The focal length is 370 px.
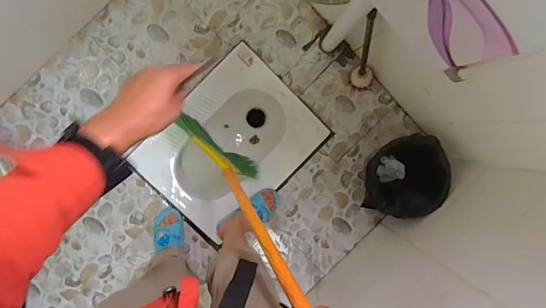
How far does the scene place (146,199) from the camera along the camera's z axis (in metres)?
1.246

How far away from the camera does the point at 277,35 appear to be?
1225 millimetres

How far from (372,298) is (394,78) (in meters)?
0.653

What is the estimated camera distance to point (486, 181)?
97.1cm

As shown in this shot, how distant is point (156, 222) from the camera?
122.5cm

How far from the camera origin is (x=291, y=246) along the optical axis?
127.2cm

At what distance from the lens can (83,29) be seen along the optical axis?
119.5 centimetres

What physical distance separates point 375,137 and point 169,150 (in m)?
0.712

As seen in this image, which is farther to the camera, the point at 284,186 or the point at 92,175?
the point at 284,186

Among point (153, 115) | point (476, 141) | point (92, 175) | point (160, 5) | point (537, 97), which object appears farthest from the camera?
point (160, 5)

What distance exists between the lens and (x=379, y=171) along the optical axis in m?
1.246

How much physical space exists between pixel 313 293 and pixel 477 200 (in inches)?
23.61

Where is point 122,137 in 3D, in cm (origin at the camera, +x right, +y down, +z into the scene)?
(-16.1, -1.8, 39.2)

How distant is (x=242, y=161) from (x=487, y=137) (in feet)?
2.297

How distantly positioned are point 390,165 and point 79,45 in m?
1.114

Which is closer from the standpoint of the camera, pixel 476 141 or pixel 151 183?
pixel 476 141

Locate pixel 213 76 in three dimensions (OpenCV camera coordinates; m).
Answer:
(-0.193, -0.252, 1.188)

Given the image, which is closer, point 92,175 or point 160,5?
point 92,175

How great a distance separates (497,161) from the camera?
963 mm

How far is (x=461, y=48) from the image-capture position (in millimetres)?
559

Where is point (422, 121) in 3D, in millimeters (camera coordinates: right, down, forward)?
(477, -105, 1167)

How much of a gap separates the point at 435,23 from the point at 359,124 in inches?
27.85

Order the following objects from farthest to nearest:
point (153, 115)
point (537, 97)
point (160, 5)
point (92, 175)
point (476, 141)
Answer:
1. point (160, 5)
2. point (476, 141)
3. point (537, 97)
4. point (153, 115)
5. point (92, 175)
